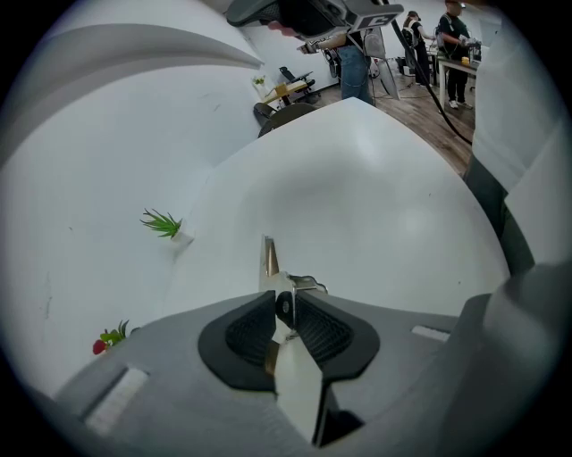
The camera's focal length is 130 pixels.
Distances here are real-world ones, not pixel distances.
* **the spot at pixel [339, 242] to the spot at pixel [234, 132] straight line:** 95.6 centimetres
* **foreground pick, the spot at pixel [254, 202] vs the spot at pixel [392, 286]:** the spot at pixel [392, 286]
* **range to the white table at [357, 195]:** 16.2 centimetres
